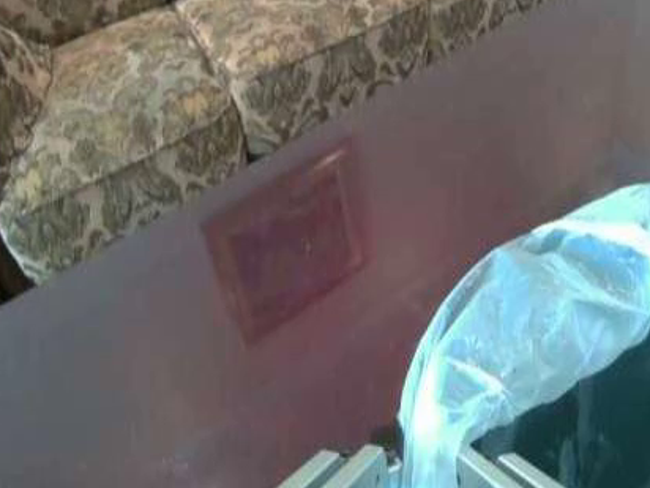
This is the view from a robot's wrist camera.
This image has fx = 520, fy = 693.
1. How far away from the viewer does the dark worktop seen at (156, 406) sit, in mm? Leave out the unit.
625
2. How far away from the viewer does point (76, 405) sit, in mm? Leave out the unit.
656
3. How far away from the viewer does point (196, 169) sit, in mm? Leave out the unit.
1234
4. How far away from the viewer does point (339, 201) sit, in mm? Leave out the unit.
809
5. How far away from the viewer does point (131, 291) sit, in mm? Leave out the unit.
777
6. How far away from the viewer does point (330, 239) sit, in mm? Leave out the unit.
754
